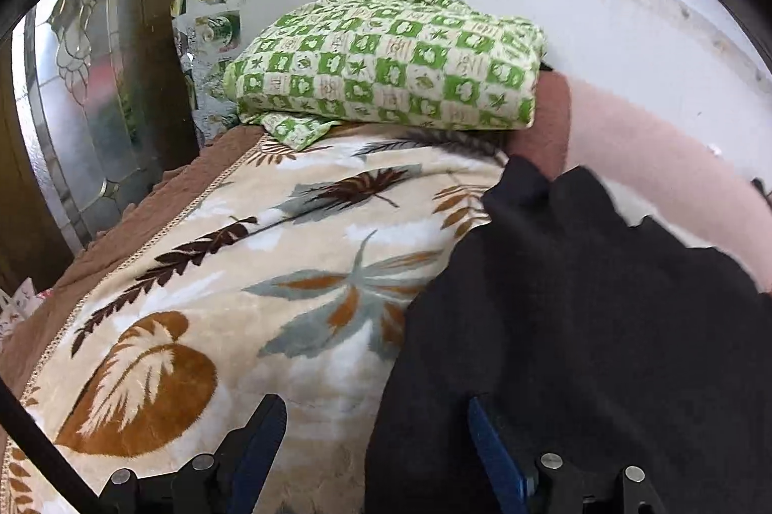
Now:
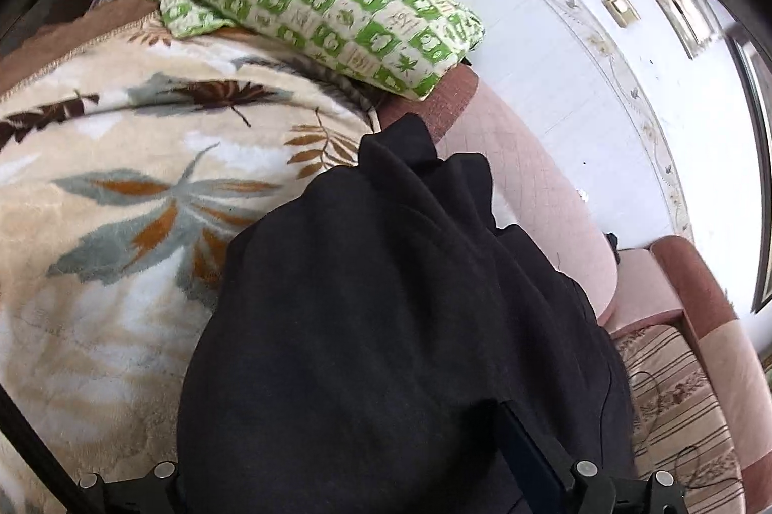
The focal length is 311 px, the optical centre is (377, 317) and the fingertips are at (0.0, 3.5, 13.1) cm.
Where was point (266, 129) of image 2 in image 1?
[412, 204]
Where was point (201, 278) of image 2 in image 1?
[389, 341]
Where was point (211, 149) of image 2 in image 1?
[371, 236]
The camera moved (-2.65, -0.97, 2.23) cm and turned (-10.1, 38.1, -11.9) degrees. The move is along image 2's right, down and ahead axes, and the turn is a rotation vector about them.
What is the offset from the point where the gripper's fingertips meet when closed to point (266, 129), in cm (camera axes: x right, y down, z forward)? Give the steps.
Match in image 1: (412, 204)
Lens distortion: too large to triangulate
Depth ≈ 23.8 cm
Right of the camera ≈ -10.4 cm
Down from the camera ≈ -17.7 cm
From the fingertips = (right, down, depth) − fingertips = (-10.4, -17.7, 23.8) − (0.0, 3.5, 13.1) = (-10.4, -21.2, 10.7) cm
Between the fingers? no
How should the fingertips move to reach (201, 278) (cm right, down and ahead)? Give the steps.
Match in image 1: (389, 341)
Lens distortion: too large to triangulate
Depth ≈ 14.2 cm
Right of the camera ≈ -9.2 cm
Down from the camera ≈ -2.0 cm
From the fingertips = (right, down, depth) − fingertips = (-9.2, -2.0, 14.2) − (0.0, 3.5, 13.1) = (-9.2, -5.5, 1.1) cm
Between the fingers? no
